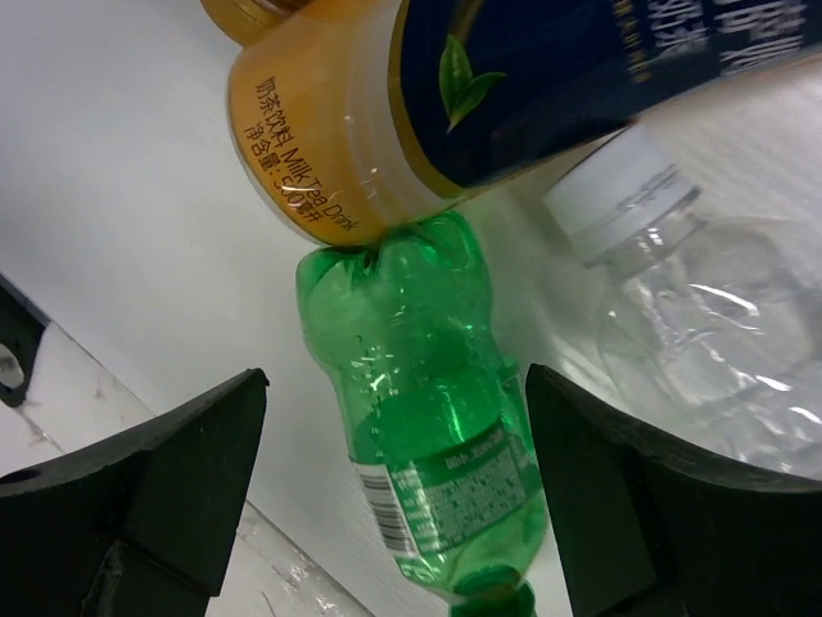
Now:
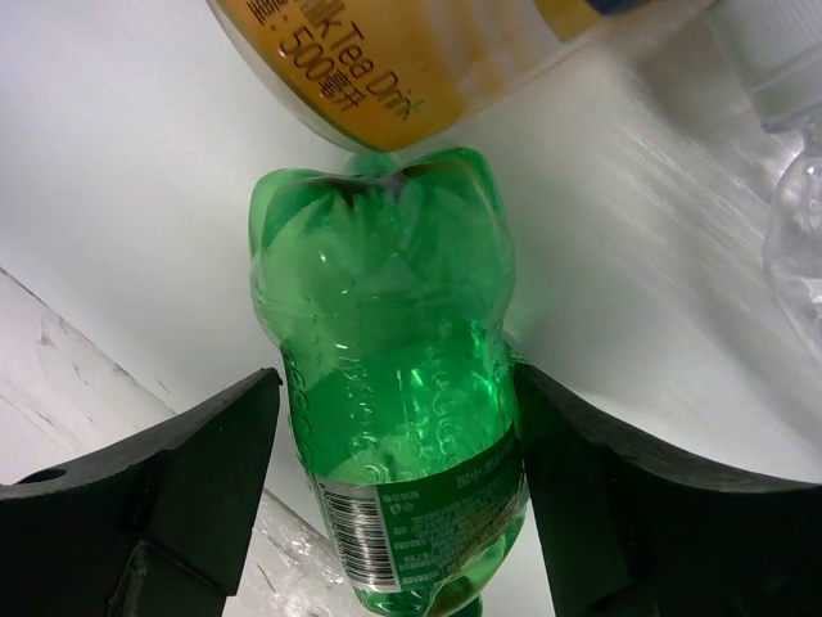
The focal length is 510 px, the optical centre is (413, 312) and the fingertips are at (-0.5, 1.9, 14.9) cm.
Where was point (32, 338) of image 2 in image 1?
[89, 394]
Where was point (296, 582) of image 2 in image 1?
[294, 608]
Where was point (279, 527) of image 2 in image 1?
[281, 557]
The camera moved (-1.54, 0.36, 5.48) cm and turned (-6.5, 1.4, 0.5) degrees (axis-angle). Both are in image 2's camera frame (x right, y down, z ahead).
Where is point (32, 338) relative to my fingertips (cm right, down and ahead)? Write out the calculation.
In image 1: (89, 394)
Lens distortion: small
Corrected for the turn = (89, 394) rotated by (6.5, -1.4, -0.5) degrees = (76, 339)
Shift in x = 76 - 32 = 44 px
Pixels from centre = 76 - 413 = -337 px
Depth = (focal length * move right - pixels from centre * move ahead) / shift = (510 * (-1.54) - (-337) * 5.48) / 44 = (-785.4 - (-1846.76)) / 44 = 1061.36 / 44 = 24.1 cm
Right of the camera ~ -18.3 cm
Down from the camera ~ 1.3 cm
Offset = (right, down, depth) - fingertips = (-18.3, 1.3, 24.1) - (-0.5, 1.9, 14.9) = (-17.8, -0.6, 9.2) cm
Between the fingers? no
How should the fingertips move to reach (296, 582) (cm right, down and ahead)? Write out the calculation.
In image 1: (294, 608)
Lens distortion: small
Corrected for the turn = (294, 608) rotated by (6.5, -1.4, -0.5) degrees = (290, 538)
Shift in y = 538 - 582 = -44 px
Pixels from centre = 538 - 312 = 226 px
Depth = (focal length * move down - pixels from centre * move ahead) / shift = (510 * 0.36 - 226 * 5.48) / (-44) = (183.6 - 1238.48) / (-44) = -1054.88 / (-44) = 24.0 cm
Right of the camera ~ -5.6 cm
Down from the camera ~ 12.8 cm
Offset = (right, down, depth) - fingertips = (-5.6, 12.8, 24.0) - (-0.5, 1.9, 14.9) = (-5.1, 10.9, 9.1) cm
Between the fingers? no
